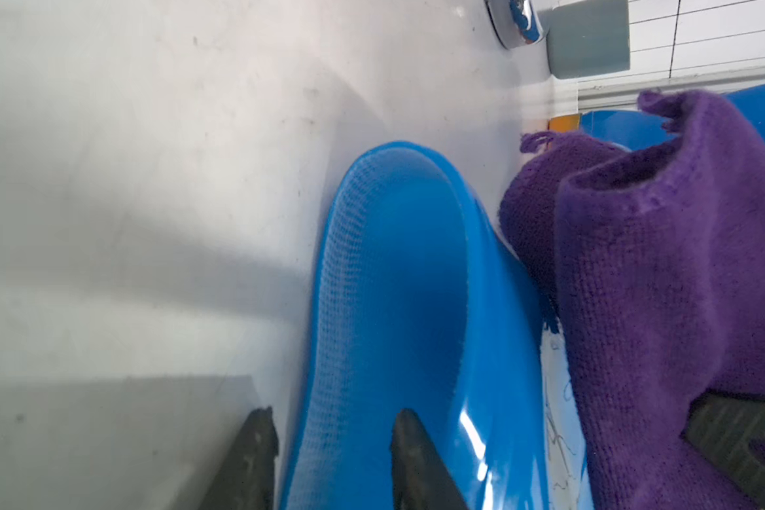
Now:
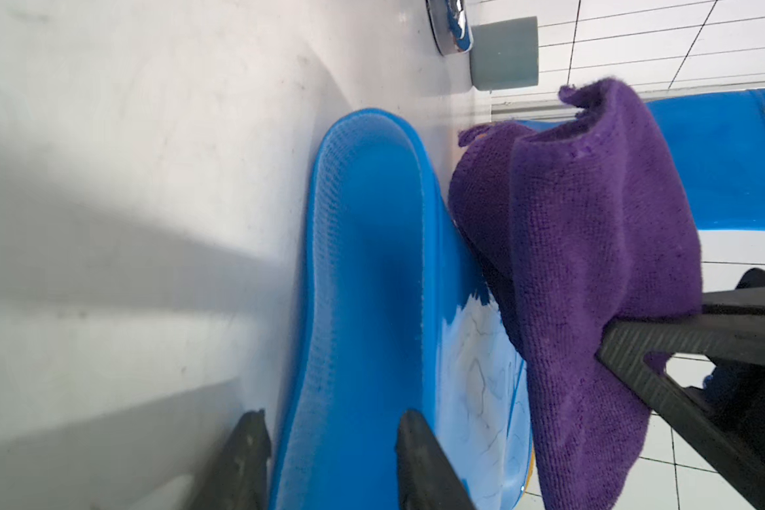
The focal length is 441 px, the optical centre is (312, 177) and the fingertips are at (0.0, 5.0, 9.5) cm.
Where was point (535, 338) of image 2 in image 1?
[593, 420]
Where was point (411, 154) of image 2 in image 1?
[450, 190]
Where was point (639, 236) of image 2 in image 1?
[738, 298]
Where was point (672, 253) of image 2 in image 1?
out of view
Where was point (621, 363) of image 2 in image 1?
[716, 448]
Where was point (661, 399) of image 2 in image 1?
out of view
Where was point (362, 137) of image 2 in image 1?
[389, 173]
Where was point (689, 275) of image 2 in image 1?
out of view
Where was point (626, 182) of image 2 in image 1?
[717, 231]
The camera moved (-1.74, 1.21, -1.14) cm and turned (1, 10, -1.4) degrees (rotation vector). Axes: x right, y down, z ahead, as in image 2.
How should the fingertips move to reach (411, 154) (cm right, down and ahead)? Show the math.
Same point in image 1: (450, 190)
Lens distortion: small
Without the rotation = (450, 190) rotated by (-1, -10, 1.4) degrees = (369, 199)
Parallax in y = 199 - 154 = 45 px
Pixels from centre = 199 - 177 = 22 px
Depth = (focal length * move down - pixels from centre * move ahead) / parallax = (441 * 1.21 - 22 * (-1.14)) / 45 = (533.61 - (-25.08)) / 45 = 558.69 / 45 = 12.4 cm
Right of the camera = (x - centre x) * depth / focal length = (411 - 312) * 12.4 / 441 = 2.8 cm
Down from the camera = (y - centre y) * depth / focal length = (154 - 177) * 12.4 / 441 = -0.6 cm
Offset = (right, down, depth) - fingertips = (2.8, -0.6, 12.4) - (0.0, 5.0, 9.5) = (2.8, -5.6, 2.9) cm
Between the fingers? no
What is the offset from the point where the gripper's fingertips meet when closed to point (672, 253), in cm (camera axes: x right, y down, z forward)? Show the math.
Same point in image 1: out of view, so can't triangulate
Estimated depth ~ 15.4 cm
Right of the camera ~ 12.6 cm
Down from the camera ~ 2.5 cm
Offset = (right, down, depth) - fingertips = (12.6, 2.5, 15.4) - (0.0, 5.0, 9.5) = (12.6, -2.5, 5.9) cm
Between the fingers? no
